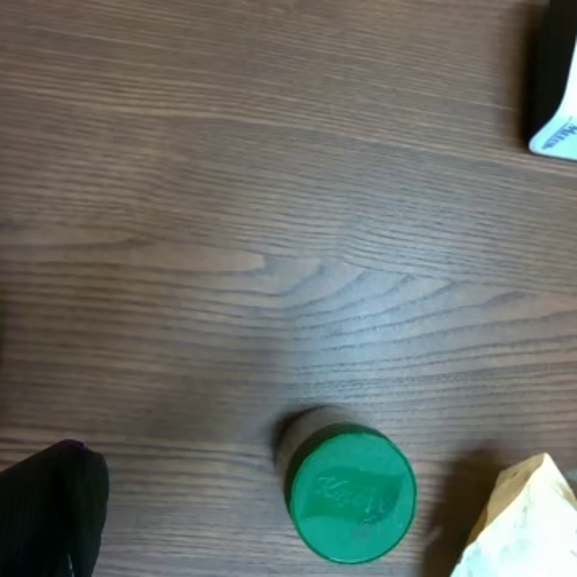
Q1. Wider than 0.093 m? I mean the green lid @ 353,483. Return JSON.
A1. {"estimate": false}

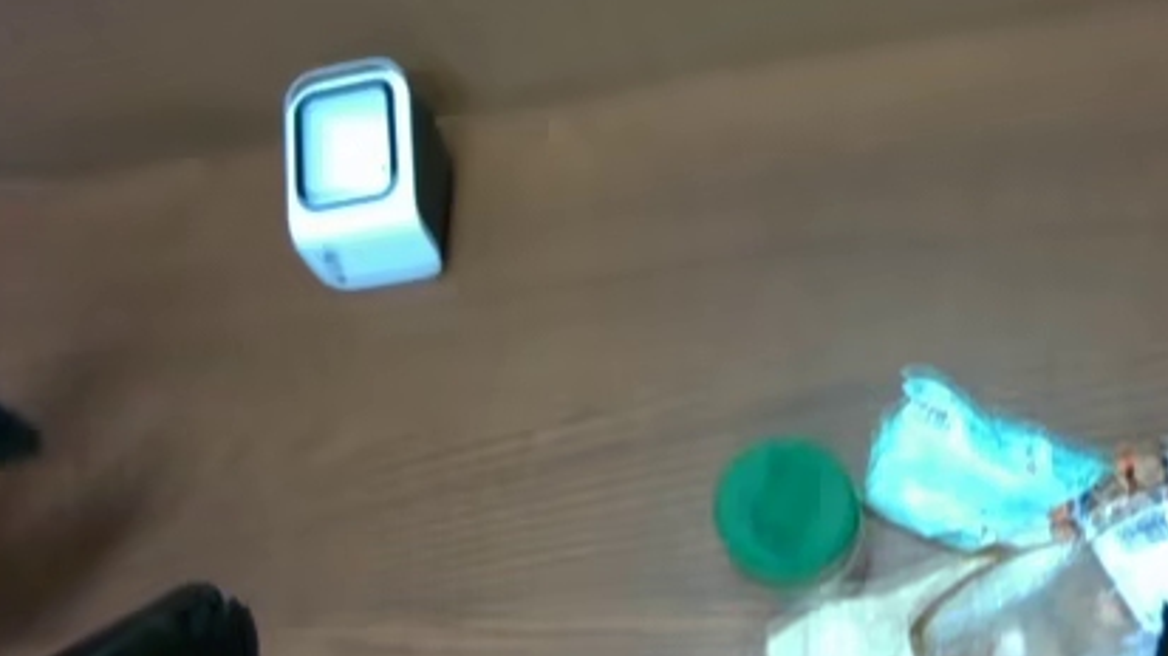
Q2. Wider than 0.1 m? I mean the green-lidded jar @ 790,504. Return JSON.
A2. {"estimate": false}

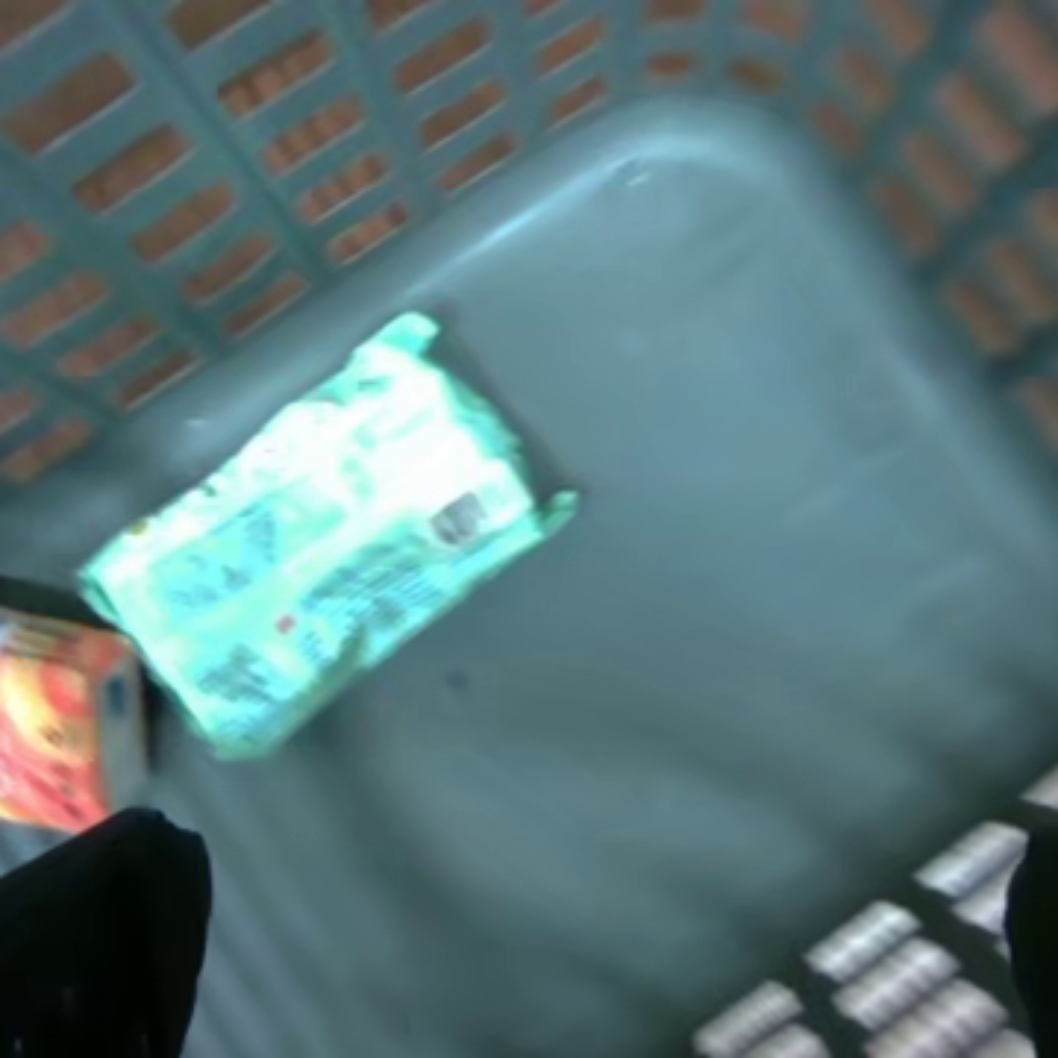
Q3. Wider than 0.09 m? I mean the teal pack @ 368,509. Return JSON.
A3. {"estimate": false}

